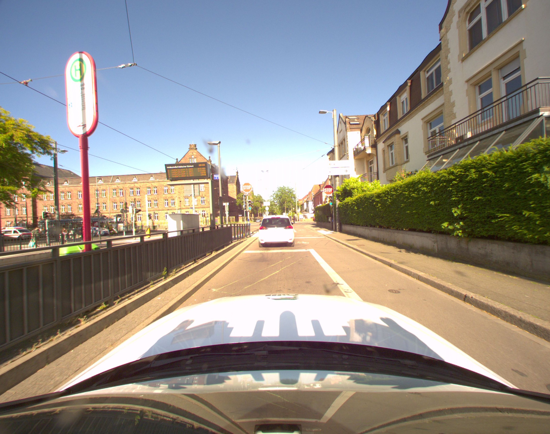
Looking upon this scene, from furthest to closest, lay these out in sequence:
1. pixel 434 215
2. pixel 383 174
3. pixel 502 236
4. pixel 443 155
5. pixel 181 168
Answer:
pixel 383 174, pixel 443 155, pixel 181 168, pixel 434 215, pixel 502 236

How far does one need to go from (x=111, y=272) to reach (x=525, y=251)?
7.37 m

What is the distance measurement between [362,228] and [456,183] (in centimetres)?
710

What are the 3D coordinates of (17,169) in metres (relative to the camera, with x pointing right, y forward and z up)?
(-23.03, 18.14, 3.99)

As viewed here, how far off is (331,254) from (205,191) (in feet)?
182

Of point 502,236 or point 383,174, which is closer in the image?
point 502,236

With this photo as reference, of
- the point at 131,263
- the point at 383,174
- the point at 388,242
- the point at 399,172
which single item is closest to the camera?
the point at 131,263

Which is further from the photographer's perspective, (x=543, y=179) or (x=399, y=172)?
(x=399, y=172)

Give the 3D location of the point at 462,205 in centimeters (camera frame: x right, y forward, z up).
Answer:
(466, 521, 27)

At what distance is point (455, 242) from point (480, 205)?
1274 mm

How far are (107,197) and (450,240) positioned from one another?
253 feet

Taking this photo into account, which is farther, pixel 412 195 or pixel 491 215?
pixel 412 195

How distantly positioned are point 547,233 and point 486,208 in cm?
114

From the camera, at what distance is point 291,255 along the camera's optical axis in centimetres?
821

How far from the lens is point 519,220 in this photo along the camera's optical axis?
4024 mm

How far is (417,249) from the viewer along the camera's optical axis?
7.33 m

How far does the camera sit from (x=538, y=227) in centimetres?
373

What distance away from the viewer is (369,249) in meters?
8.23

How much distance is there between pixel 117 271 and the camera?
3.11 m

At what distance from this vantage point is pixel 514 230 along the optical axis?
13.2ft

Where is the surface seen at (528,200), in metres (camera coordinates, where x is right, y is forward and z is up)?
(4.63, 3.82, 0.27)

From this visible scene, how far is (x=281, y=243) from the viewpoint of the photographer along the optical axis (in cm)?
1067

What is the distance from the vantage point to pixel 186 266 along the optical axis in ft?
17.8
